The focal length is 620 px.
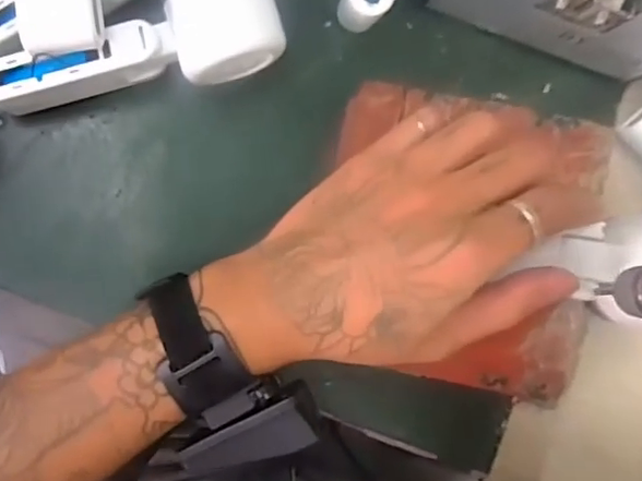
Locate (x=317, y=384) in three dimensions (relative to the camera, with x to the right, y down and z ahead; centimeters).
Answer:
(-0.5, 8.2, 36.1)

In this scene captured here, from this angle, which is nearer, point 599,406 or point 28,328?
point 599,406

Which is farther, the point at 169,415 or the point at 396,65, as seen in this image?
the point at 396,65

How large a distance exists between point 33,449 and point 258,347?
11.2cm

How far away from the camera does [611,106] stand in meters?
0.39

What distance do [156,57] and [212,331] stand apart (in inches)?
5.86

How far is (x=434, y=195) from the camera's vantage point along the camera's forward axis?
0.28 meters

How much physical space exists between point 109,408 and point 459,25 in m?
0.28

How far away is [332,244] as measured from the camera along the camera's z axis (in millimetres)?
284

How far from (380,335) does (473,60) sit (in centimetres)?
18.5

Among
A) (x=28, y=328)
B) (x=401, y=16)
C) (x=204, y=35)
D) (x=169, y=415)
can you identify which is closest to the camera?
(x=169, y=415)

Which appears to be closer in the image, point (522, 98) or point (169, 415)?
point (169, 415)

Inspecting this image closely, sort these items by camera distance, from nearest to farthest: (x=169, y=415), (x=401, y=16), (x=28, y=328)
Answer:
1. (x=169, y=415)
2. (x=401, y=16)
3. (x=28, y=328)

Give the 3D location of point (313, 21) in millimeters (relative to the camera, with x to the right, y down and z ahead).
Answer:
(-7, -129, 365)

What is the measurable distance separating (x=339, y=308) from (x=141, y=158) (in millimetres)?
156

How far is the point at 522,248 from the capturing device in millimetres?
278

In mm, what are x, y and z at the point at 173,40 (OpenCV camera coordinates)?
(-79, -106, 317)

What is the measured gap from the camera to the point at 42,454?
0.26 meters

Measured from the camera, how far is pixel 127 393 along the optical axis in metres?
0.27

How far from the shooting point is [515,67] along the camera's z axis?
1.254 feet

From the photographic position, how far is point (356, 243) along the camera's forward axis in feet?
0.92

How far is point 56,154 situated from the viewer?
0.34 meters

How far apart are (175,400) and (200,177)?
0.14 metres
